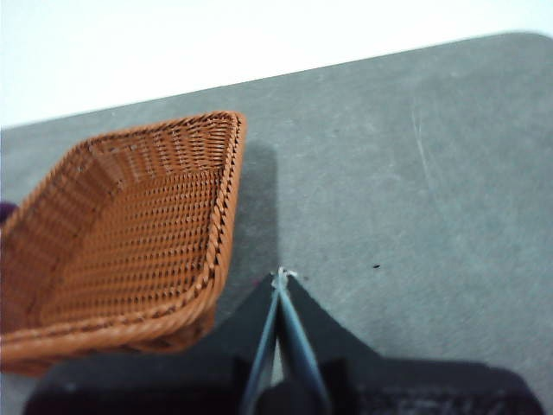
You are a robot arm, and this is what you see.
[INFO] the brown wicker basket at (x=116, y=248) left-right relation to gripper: Left
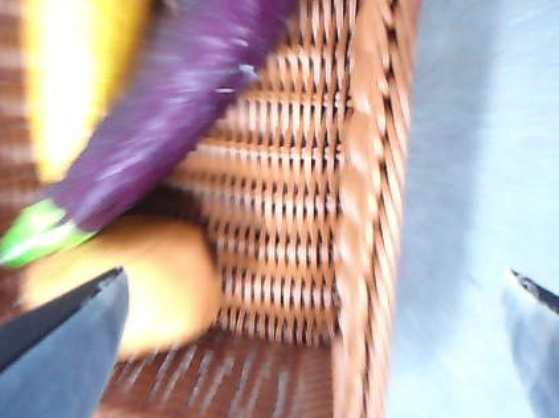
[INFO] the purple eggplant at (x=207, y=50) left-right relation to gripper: Left
